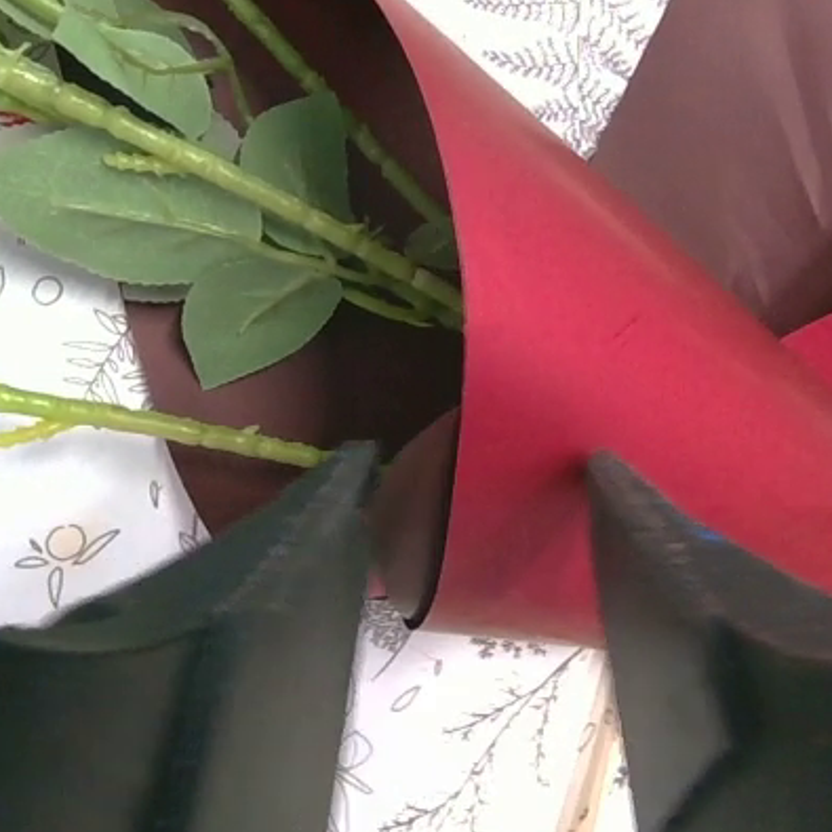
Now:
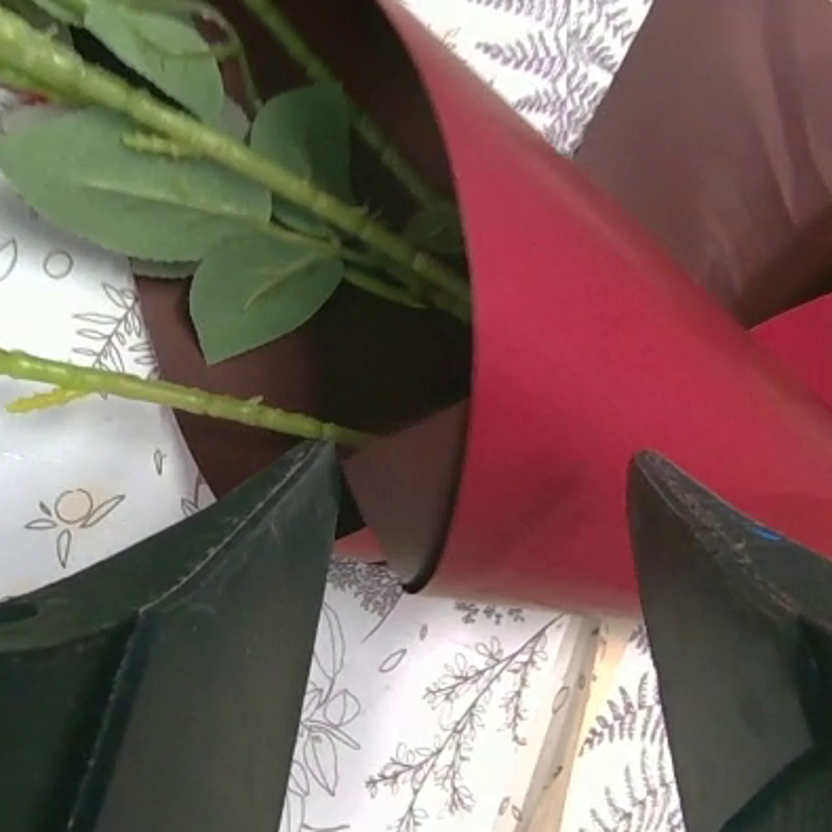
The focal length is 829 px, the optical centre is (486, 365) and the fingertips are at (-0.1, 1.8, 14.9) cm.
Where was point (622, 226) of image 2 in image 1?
[636, 233]
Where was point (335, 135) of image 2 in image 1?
[332, 150]
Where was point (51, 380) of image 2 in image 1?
[34, 412]
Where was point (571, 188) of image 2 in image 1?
[577, 184]
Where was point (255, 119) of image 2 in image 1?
[246, 135]
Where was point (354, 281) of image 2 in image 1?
[354, 301]
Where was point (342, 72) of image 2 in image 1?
[337, 82]
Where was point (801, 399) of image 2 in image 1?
out of view
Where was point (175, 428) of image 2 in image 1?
[169, 460]
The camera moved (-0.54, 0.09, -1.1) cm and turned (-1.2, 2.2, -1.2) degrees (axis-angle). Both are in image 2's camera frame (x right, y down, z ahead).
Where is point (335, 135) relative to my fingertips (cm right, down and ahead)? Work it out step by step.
In image 1: (332, 150)
Lens distortion: small
Without the rotation = (332, 150) rotated by (1.2, -2.2, 1.2) degrees = (303, 126)
Disparity in x = 303 − 335 = -32 px
Pixels from centre = 303 − 486 = -183 px
Depth = (focal length × move right − pixels from centre × move ahead) ÷ disparity = (829 × (-0.54) − (-183) × (-1.1)) ÷ (-32) = (-447.66 − 201.3) ÷ (-32) = -648.96 ÷ (-32) = 20.3 cm
Right of the camera = (x − centre x) × depth ÷ focal length = (335 − 486) × 20.3 ÷ 829 = -3.7 cm
Down from the camera = (y − centre y) × depth ÷ focal length = (135 − 365) × 20.3 ÷ 829 = -5.6 cm
Offset = (right, down, depth) − fingertips = (-3.7, -5.6, 20.3) − (-0.1, 1.8, 14.9) = (-3.6, -7.4, 5.4) cm
Between the fingers? no
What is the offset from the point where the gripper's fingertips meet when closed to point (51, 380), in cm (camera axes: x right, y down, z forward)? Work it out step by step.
In image 1: (34, 412)
Lens distortion: small
Without the rotation = (34, 412) rotated by (1.2, -2.2, 1.2) degrees = (-9, 385)
Disparity in x = -9 − 51 = -60 px
Pixels from centre = -9 − 486 = -495 px
Depth = (focal length × move right − pixels from centre × move ahead) ÷ disparity = (829 × (-0.54) − (-495) × (-1.1)) ÷ (-60) = (-447.66 − 544.5) ÷ (-60) = -992.16 ÷ (-60) = 16.5 cm
Right of the camera = (x − centre x) × depth ÷ focal length = (51 − 486) × 16.5 ÷ 829 = -8.7 cm
Down from the camera = (y − centre y) × depth ÷ focal length = (380 − 365) × 16.5 ÷ 829 = 0.3 cm
Offset = (right, down, depth) − fingertips = (-8.7, 0.3, 16.5) − (-0.1, 1.8, 14.9) = (-8.6, -1.5, 1.6) cm
Between the fingers? no
